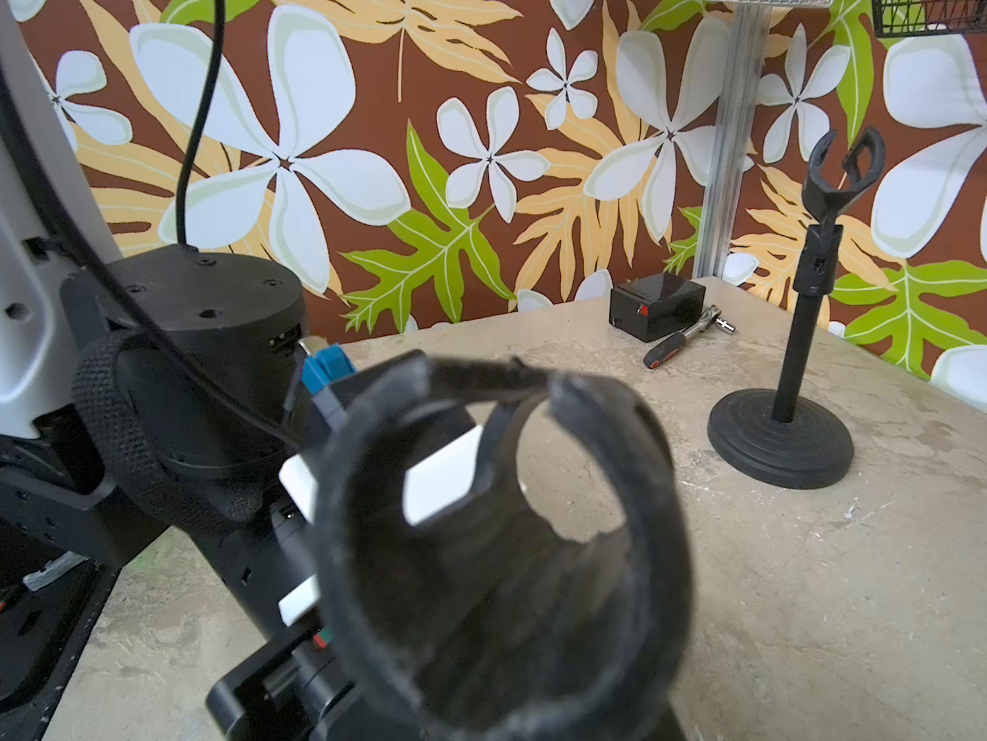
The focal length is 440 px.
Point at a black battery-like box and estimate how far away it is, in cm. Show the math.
Pixel: (656, 305)
Edge pixels: (609, 320), (705, 292)
Apparent size = sqrt((705 - 609)**2 + (320 - 292)**2) = 100 px
Real size ~ 12.3 cm
Depth = focal length * real size / apparent size = 440 * 12.3 / 100 = 54.1 cm
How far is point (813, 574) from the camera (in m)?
0.282
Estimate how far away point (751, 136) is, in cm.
65.1
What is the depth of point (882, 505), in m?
0.326
